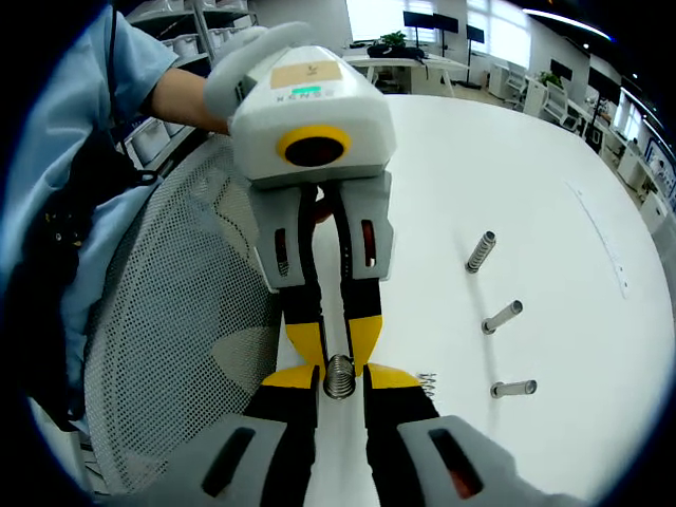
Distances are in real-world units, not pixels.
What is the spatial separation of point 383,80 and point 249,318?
128.79 inches

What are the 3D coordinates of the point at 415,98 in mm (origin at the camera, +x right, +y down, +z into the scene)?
(229, -509, 534)

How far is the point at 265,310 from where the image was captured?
0.889 ft

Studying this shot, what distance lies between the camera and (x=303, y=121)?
0.206 ft

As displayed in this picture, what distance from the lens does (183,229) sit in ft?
0.638

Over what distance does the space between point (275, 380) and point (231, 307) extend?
18.3 centimetres

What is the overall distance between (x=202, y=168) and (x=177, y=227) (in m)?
0.075

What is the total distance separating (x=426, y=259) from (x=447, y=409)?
16.3 centimetres

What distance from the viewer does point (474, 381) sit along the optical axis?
0.165m

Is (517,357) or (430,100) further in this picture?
(430,100)

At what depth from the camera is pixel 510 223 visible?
25.2 centimetres

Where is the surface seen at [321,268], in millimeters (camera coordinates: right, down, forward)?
(-24, 8, 254)

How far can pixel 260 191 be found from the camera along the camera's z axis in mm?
122

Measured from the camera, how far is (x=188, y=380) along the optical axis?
0.157 meters

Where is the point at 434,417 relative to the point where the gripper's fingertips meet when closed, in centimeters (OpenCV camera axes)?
(2.7, -0.9, -6.8)

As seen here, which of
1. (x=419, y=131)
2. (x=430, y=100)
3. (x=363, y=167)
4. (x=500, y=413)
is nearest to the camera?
(x=363, y=167)

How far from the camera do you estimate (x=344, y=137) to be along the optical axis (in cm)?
7.3

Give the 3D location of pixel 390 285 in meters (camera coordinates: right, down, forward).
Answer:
(0.051, 0.025, 0.232)

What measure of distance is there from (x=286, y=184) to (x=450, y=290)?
19.3 centimetres

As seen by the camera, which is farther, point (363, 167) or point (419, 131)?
point (419, 131)

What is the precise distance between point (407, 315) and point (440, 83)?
2748 mm

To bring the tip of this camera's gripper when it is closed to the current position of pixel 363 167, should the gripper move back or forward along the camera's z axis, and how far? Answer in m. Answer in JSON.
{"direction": "back", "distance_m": 0.021}

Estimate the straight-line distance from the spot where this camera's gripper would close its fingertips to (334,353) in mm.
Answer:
82

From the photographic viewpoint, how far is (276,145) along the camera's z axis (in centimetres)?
7.2

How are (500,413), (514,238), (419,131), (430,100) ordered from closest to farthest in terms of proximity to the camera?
(500,413), (514,238), (419,131), (430,100)

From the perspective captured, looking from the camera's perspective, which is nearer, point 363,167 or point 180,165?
point 363,167

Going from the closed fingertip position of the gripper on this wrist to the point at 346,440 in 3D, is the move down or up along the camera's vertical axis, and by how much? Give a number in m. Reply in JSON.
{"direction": "down", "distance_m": 0.101}
